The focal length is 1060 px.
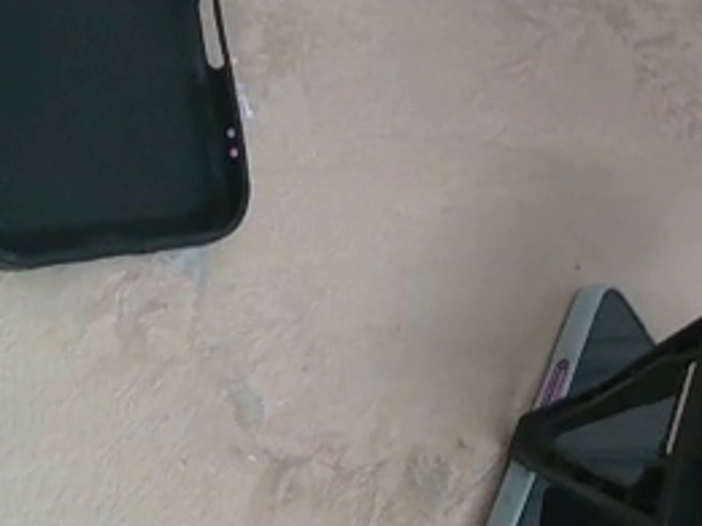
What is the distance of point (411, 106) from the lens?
0.32 m

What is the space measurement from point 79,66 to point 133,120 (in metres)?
0.02

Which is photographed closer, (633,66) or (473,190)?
(473,190)

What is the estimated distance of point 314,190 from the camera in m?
0.29

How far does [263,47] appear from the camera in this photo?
0.28 meters

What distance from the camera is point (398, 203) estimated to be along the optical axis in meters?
0.31

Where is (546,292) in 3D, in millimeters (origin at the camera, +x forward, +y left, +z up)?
(361, -68, -10)

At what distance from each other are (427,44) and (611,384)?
0.395ft

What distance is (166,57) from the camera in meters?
0.26

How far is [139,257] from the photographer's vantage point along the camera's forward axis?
249 mm

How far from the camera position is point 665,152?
435 mm

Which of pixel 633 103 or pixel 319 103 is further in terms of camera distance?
pixel 633 103

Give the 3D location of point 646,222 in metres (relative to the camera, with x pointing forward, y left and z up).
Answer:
(0.416, -0.119, 0.016)

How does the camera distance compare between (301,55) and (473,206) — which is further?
(473,206)

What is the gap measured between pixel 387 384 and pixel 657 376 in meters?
0.08

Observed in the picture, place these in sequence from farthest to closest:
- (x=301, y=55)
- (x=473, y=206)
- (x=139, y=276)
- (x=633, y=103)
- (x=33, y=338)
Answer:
(x=633, y=103), (x=473, y=206), (x=301, y=55), (x=139, y=276), (x=33, y=338)

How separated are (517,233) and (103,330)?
16.1 cm

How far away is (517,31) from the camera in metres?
0.37

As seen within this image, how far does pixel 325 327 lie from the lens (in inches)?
11.28

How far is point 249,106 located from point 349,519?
4.45 inches

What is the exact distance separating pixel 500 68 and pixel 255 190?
4.87 inches

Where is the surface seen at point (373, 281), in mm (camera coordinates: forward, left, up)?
(302, -7, -5)

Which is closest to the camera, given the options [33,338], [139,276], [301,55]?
[33,338]
